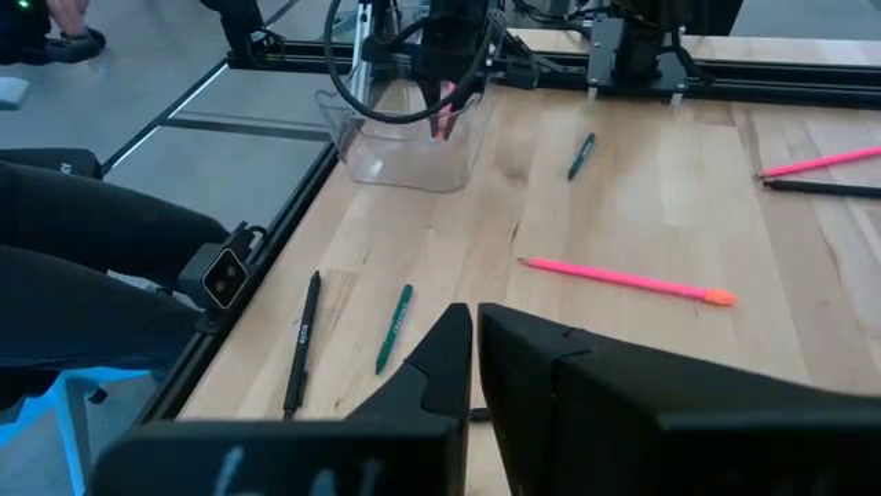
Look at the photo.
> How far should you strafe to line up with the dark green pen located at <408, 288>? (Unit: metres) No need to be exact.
0.04 to the left
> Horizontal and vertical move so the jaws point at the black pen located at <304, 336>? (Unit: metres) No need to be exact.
0.13 to the left / 0.15 down
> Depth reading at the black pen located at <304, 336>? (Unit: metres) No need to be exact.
0.39
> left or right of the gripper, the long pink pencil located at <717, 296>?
right
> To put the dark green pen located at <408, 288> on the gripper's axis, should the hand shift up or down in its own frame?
down
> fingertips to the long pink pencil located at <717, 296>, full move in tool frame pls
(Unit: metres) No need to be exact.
0.23 to the right / 0.12 down / 0.25 forward
